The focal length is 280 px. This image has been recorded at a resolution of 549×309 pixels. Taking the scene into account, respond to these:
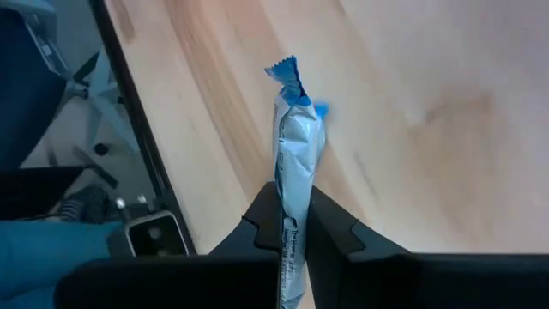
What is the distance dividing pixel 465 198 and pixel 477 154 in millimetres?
25

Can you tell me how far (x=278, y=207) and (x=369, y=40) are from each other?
13.5 cm

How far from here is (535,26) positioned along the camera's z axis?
13.8cm

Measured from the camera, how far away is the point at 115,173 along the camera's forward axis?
1.516m

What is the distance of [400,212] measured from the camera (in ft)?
0.544

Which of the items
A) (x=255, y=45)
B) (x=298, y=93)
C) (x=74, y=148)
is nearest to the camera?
(x=298, y=93)

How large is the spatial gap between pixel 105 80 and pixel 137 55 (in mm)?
1308

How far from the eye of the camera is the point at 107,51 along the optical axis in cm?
27.6

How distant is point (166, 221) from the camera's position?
0.218 meters

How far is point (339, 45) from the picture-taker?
179mm

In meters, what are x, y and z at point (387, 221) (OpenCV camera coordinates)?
(0.069, 0.042, 0.169)

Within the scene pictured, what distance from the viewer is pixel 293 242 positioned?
0.087 metres

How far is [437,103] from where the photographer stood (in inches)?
6.15

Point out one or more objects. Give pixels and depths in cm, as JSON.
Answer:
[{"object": "blue-and-white candy bar", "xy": [295, 163], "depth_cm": 8.2}]

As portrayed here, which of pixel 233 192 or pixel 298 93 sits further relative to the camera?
pixel 233 192

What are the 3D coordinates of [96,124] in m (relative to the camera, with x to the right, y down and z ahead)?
(-1.002, -0.158, 1.572)

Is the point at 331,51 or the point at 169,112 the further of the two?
the point at 169,112

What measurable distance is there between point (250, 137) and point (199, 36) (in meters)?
0.096
